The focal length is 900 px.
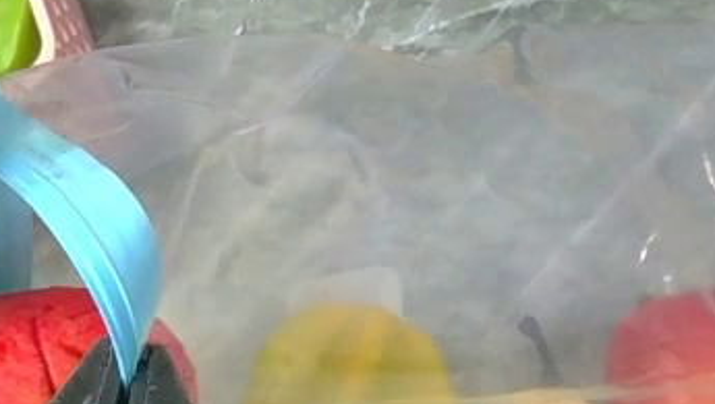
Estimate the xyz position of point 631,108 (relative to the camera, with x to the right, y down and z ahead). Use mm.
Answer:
(95, -33, 352)

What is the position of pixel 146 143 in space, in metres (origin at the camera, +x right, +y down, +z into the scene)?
(-0.091, -0.025, 0.381)

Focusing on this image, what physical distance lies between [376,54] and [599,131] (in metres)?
0.092

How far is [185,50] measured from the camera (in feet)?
1.330

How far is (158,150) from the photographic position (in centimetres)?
38.1

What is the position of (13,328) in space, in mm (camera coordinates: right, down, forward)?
(-67, 25, 166)

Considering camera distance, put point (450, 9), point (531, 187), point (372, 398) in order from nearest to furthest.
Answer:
point (372, 398) → point (531, 187) → point (450, 9)

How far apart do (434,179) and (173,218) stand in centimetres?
10.6

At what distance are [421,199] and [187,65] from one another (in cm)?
12.5

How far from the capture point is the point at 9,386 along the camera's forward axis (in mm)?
157

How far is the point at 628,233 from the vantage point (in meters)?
0.336

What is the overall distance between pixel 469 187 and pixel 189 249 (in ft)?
0.370

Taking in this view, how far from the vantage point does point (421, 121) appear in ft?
1.207

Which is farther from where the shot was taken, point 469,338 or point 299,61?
point 299,61

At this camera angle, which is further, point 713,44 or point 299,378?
point 713,44

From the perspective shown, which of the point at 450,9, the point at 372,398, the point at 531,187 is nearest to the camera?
the point at 372,398

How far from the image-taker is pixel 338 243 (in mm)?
357

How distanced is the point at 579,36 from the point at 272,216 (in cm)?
13.4

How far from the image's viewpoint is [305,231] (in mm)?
362

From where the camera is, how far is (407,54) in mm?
381

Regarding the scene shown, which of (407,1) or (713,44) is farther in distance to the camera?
(407,1)

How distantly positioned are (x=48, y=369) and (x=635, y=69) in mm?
264

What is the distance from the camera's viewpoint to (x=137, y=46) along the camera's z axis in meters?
0.411
